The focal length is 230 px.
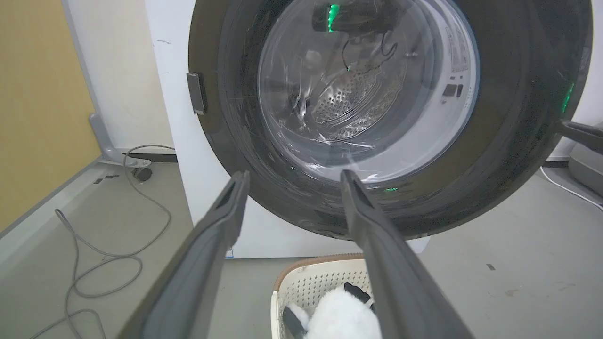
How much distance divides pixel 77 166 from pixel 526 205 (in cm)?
178.1

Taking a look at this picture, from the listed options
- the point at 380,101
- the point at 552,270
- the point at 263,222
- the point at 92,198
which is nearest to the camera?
the point at 380,101

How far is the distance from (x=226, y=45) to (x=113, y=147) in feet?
3.109

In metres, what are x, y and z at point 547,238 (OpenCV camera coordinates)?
(0.886, 0.262, 0.769)

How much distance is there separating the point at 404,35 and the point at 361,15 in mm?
84

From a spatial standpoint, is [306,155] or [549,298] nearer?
[306,155]

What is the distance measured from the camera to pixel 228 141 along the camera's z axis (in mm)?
397

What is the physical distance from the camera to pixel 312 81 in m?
0.429

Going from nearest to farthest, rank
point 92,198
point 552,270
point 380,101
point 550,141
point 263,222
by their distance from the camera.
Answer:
1. point 550,141
2. point 380,101
3. point 263,222
4. point 552,270
5. point 92,198

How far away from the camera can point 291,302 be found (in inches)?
19.92

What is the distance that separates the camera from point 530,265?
26.46 inches

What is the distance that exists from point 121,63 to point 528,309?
4.909ft

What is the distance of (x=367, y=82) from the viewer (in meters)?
0.439

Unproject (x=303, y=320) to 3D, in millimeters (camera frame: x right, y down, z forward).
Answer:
(6, 321, 466)

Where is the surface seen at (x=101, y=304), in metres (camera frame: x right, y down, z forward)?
(-0.479, 0.338, 0.525)

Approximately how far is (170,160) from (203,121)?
797 mm

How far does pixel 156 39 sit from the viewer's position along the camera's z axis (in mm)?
333

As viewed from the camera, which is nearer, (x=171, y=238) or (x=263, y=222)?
(x=263, y=222)

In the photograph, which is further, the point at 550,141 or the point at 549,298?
the point at 549,298

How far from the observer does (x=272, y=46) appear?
36.7cm

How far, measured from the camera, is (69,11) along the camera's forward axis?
716mm

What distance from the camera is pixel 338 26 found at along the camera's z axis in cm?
37.6

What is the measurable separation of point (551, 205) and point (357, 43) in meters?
1.170
